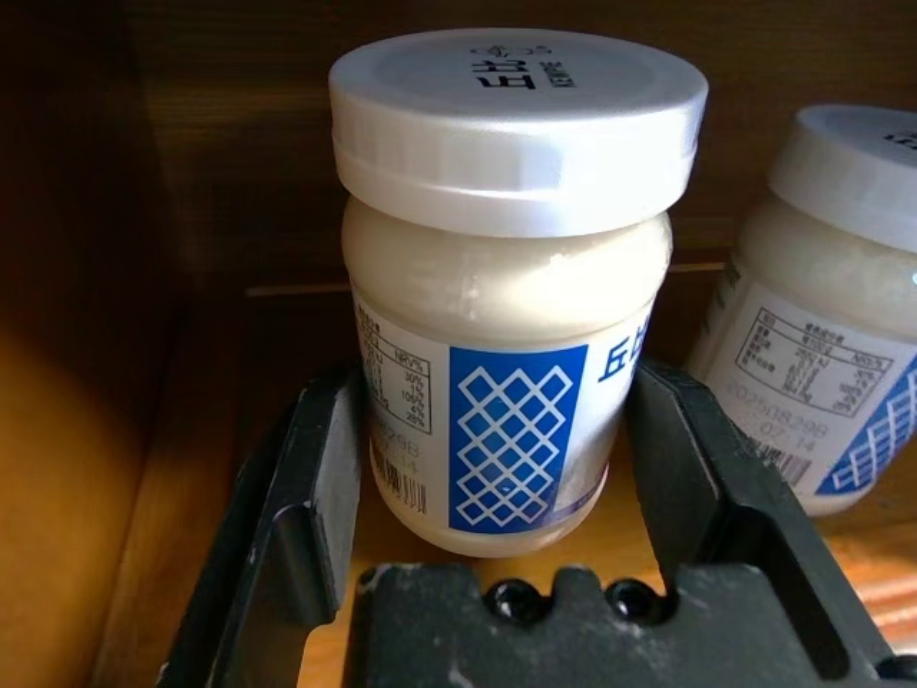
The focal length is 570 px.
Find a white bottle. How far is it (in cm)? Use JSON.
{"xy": [513, 161], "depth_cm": 6.4}
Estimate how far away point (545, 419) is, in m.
0.089
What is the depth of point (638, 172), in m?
0.068
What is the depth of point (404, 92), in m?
0.071
